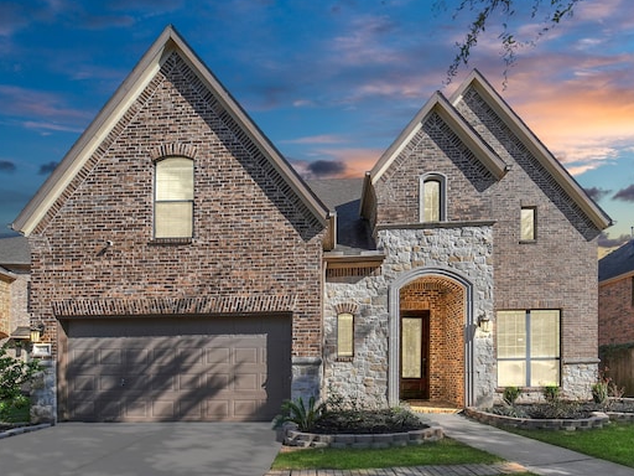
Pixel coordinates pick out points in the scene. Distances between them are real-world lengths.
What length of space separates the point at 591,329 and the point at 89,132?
15153 millimetres

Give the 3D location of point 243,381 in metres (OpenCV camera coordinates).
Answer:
(-1.67, 3.24, 13.58)

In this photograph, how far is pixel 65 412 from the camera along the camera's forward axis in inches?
547

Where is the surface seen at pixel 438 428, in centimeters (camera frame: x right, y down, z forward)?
(227, 354, 1120)

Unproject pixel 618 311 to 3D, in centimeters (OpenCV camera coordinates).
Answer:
(1480, 362, 2970)

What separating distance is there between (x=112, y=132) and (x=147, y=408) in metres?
6.46

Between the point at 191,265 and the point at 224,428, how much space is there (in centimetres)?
364

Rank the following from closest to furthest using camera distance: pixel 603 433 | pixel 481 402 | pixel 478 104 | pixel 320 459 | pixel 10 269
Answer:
pixel 320 459 < pixel 603 433 < pixel 481 402 < pixel 478 104 < pixel 10 269

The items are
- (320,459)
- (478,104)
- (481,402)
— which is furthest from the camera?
(478,104)

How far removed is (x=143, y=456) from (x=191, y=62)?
875 centimetres

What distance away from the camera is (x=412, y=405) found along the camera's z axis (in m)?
17.4

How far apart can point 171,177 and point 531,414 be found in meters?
9.83

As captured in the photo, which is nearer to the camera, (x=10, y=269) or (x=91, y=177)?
(x=91, y=177)

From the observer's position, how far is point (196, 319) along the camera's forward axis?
1374 cm

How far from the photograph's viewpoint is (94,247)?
545 inches

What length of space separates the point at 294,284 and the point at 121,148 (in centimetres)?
516

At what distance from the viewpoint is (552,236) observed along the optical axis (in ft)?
61.4

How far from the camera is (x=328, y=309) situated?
17026 millimetres

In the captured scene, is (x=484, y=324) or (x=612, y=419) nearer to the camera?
(x=612, y=419)

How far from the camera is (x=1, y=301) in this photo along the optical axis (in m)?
26.5

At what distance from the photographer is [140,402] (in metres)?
13.7

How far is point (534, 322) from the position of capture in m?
18.3

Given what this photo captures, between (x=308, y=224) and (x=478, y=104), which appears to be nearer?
(x=308, y=224)
